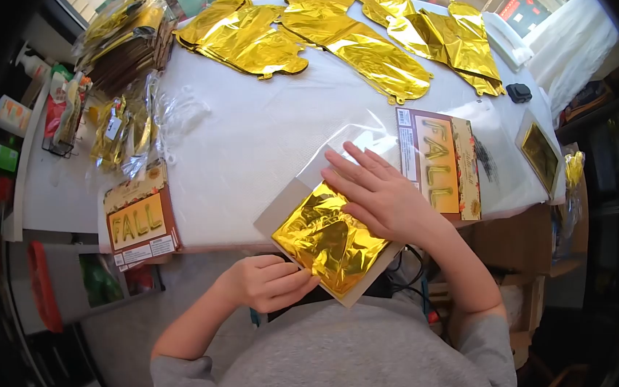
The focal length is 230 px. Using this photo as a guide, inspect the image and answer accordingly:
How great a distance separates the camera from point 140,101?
1.021 ft

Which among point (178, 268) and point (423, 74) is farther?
point (178, 268)

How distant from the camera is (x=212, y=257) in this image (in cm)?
104.7

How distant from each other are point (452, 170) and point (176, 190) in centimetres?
47.7

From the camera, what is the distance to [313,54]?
370 millimetres

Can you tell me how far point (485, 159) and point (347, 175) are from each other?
292mm

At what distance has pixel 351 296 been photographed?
304 millimetres

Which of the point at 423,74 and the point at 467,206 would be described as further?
the point at 423,74

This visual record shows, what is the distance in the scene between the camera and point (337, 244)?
1.031 feet

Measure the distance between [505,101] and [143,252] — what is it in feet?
2.771

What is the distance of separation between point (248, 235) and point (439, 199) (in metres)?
0.311

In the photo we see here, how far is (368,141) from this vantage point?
334 millimetres

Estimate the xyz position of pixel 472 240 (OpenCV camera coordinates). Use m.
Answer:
(0.682, 0.188, 0.743)

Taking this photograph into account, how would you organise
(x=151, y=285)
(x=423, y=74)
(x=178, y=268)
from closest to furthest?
(x=423, y=74)
(x=151, y=285)
(x=178, y=268)

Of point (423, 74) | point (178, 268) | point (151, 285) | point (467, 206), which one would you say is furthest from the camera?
point (178, 268)

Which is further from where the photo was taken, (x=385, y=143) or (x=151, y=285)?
(x=151, y=285)

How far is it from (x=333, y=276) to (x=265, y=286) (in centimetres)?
10.5

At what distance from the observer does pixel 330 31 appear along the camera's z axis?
378 mm

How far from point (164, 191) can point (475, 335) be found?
1.825 feet

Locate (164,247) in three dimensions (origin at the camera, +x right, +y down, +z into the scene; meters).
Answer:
(-0.253, 0.089, 0.322)

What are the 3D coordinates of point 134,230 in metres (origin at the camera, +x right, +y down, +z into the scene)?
(-0.335, 0.064, 0.326)

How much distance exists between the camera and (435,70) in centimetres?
36.1

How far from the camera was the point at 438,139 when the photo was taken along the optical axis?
0.336 m
